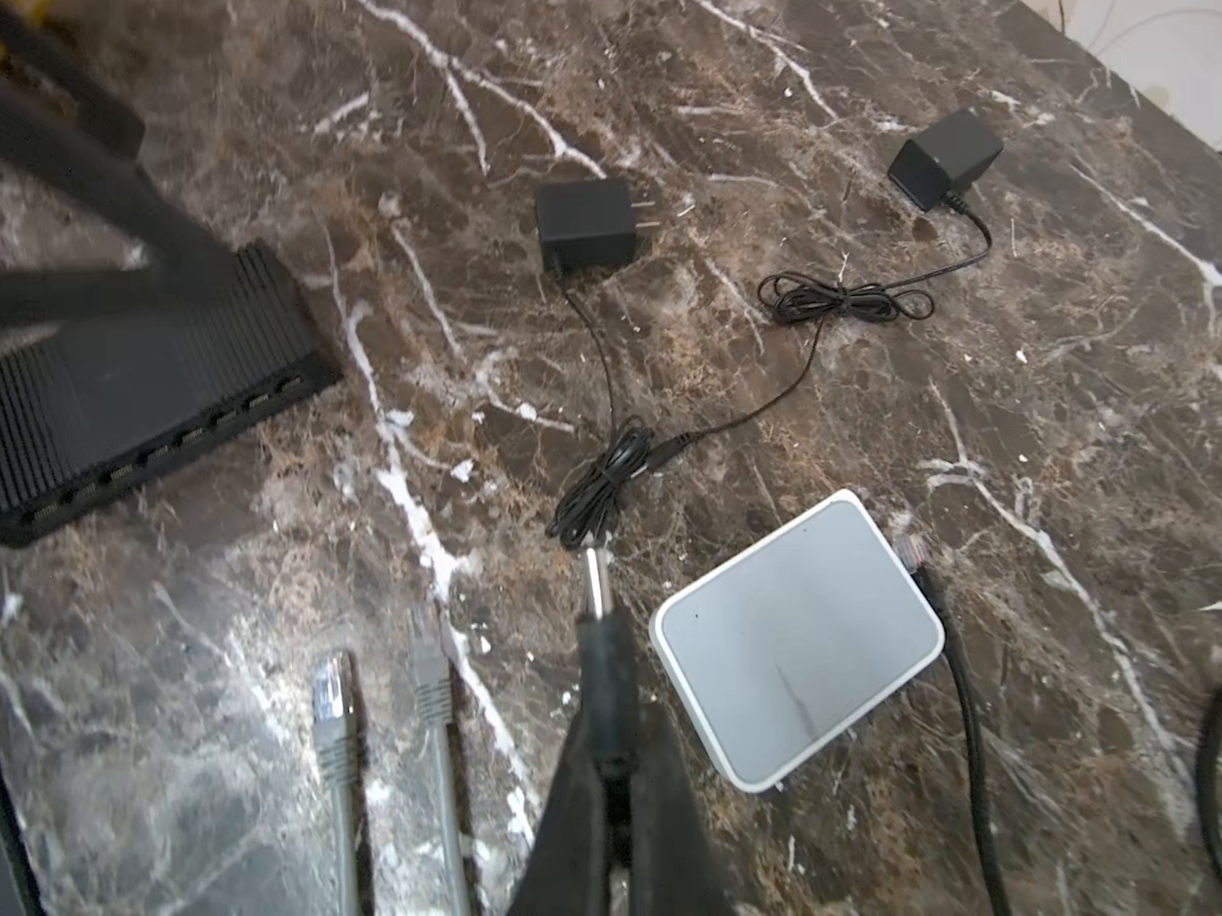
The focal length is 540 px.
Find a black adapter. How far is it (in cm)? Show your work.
Pixel: (940, 161)
Edges: (919, 133), (970, 185)
Size in the image = √((970 - 919)² + (185 - 133)²) = 73 px
True size ≈ 4.0 cm
Distance from the camera = focal length · true size / size in the image = 540 · 4.0 / 73 = 29.6 cm
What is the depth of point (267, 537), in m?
0.231
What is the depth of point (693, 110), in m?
0.339
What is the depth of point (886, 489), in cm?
26.0
